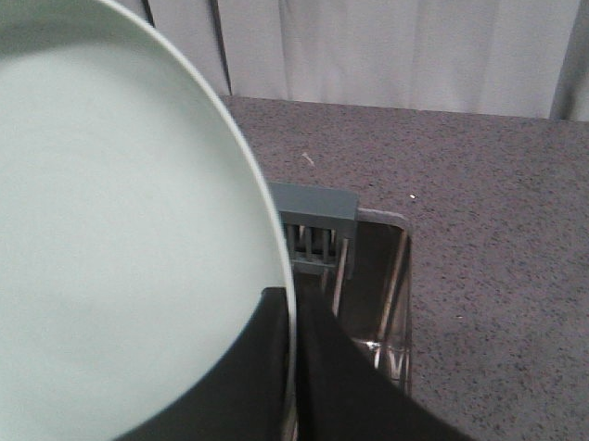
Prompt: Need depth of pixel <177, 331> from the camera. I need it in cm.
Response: 14.3 centimeters

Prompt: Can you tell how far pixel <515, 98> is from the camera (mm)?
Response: 492 millimeters

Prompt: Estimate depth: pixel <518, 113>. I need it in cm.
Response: 50.3 centimeters

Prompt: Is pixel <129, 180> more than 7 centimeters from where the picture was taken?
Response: yes

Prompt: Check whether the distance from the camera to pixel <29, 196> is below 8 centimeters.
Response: no

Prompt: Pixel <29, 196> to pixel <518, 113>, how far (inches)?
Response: 19.4 inches

